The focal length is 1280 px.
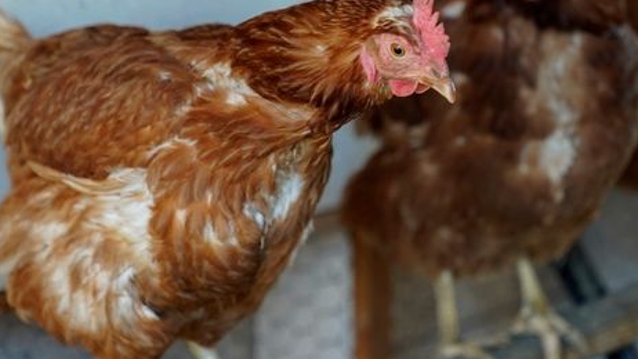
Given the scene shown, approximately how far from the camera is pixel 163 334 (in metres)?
1.60

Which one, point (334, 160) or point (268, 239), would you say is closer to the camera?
point (268, 239)

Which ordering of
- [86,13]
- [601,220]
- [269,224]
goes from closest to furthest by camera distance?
[269,224], [86,13], [601,220]

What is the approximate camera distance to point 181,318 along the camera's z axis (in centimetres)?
161

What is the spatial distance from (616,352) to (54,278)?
1.30m

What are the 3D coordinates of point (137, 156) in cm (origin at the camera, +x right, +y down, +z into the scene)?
(-21, -3, 152)

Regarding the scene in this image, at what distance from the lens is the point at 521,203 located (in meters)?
2.05

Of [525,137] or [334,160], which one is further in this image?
[334,160]

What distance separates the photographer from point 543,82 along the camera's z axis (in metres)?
2.00

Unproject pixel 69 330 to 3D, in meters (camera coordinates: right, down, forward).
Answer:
(-0.31, 0.19, 1.60)

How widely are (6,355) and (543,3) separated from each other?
3.32ft

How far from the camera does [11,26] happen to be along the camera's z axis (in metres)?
1.79

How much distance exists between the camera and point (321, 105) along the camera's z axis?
1.42 m

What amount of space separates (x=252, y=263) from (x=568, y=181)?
70 centimetres

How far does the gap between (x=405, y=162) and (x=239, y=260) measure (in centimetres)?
67

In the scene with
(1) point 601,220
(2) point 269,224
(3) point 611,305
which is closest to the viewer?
(2) point 269,224

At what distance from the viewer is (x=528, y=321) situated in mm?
2292

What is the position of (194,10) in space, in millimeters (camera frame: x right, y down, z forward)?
(-206, -278, 2122)

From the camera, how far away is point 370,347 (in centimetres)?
257

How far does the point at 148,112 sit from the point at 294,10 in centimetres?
23

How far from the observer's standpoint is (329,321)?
2548mm

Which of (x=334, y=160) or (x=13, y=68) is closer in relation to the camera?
(x=13, y=68)

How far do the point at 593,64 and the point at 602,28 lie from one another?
0.19ft
